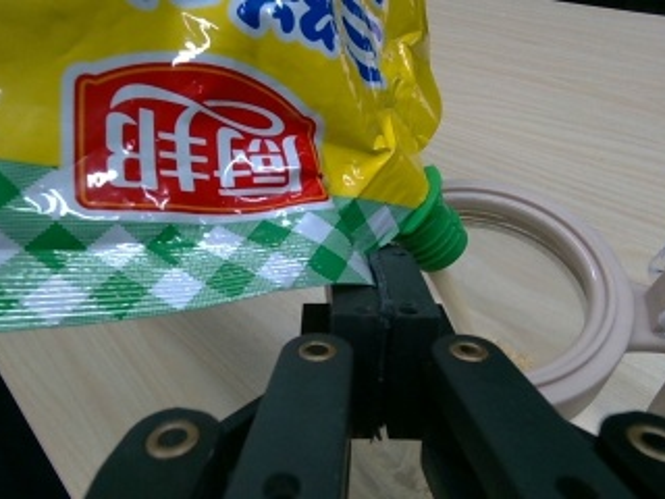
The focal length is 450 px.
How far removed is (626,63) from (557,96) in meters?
0.085

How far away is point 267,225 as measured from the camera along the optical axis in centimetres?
8.1

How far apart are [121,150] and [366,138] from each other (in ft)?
0.146

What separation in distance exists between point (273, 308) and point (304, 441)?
0.188m

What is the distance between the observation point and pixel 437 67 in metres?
0.412

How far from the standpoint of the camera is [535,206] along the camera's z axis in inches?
5.30

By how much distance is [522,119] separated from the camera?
1.111ft

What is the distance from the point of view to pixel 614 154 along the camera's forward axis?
298 mm

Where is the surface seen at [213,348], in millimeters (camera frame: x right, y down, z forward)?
(-60, 49, 226)

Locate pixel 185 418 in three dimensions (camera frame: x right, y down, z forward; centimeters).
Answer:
(-1.9, 2.2, 5.9)

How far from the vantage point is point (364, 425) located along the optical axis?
3.17 inches

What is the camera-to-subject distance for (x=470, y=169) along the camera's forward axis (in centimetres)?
30.3

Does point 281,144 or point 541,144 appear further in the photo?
point 541,144

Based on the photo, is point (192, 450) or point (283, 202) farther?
point (283, 202)

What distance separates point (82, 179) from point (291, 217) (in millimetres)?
35

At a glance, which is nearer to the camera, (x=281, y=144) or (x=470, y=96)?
(x=281, y=144)

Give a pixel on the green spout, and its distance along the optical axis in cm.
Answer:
(431, 238), 10.9 cm

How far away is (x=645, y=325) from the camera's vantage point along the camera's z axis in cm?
10.9
